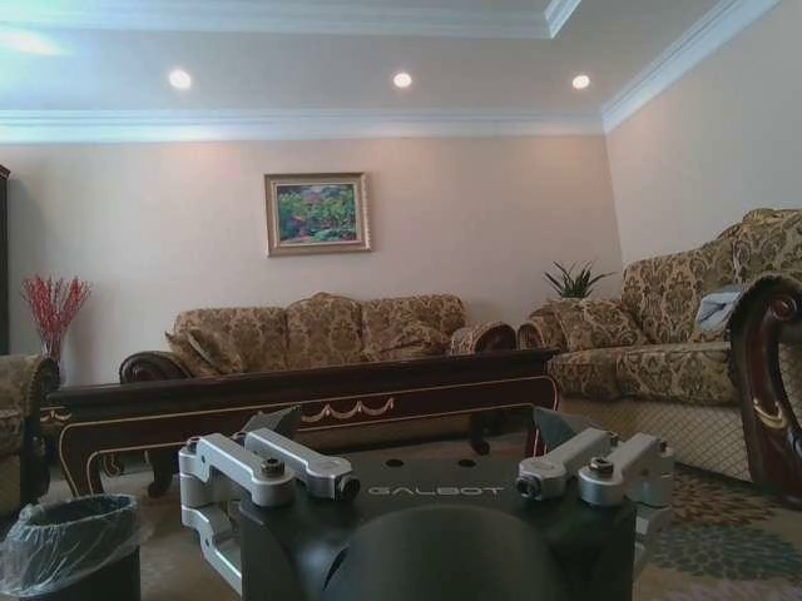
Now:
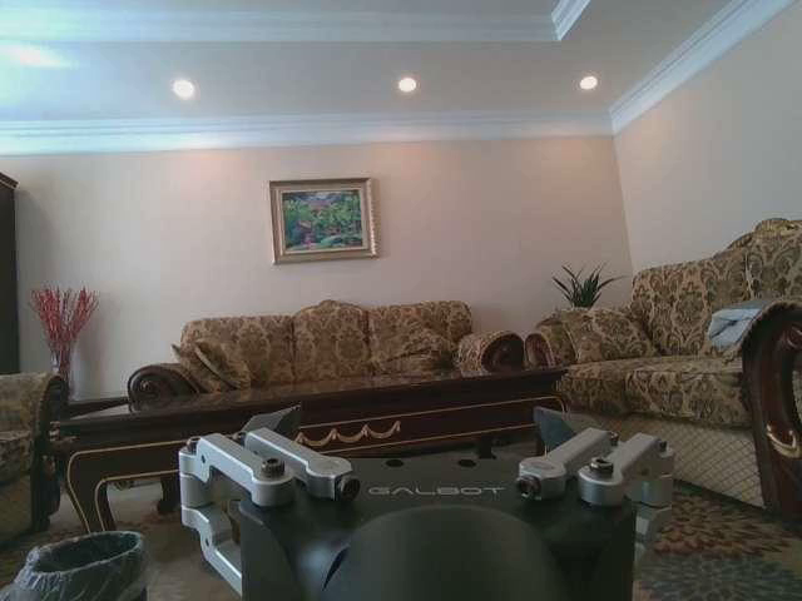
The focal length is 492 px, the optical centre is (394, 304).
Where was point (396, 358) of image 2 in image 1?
[389, 350]
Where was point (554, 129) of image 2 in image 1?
[547, 128]
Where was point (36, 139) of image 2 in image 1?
[30, 128]
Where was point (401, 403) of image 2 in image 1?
[395, 383]
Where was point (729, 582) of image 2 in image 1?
[717, 545]
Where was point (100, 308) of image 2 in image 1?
[92, 298]
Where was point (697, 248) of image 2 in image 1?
[686, 244]
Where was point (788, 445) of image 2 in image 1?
[774, 416]
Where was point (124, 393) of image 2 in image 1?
[116, 379]
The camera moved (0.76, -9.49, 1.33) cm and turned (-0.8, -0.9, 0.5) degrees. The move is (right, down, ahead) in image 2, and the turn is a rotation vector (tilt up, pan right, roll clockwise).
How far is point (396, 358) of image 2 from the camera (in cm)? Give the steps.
Same point in image 1: (389, 350)
Lens distortion: small
Without the rotation = (389, 350) rotated by (0.8, 0.9, -0.5) degrees = (397, 343)
Disparity in y = 343 − 358 = -15 px
Pixels from centre = 343 − 304 = 39 px
Depth = (focal length × move down − pixels from centre × move ahead) / disparity = (492 × (-9.49) − 39 × 1.33) / (-15) = (-4669.08 − 51.87) / (-15) = -4720.95 / (-15) = 314.7 cm
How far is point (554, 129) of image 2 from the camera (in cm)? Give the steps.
Same point in image 1: (547, 128)
Lens distortion: small
Without the rotation = (547, 128) rotated by (0.8, 0.9, -0.5) degrees = (555, 118)
Disparity in y = 118 − 129 = -11 px
Pixels from centre = 118 − 304 = -186 px
Depth = (focal length × move down − pixels from centre × move ahead) / disparity = (492 × (-9.49) − (-186) × 1.33) / (-11) = (-4669.08 − (-247.38)) / (-11) = -4421.7 / (-11) = 402.0 cm
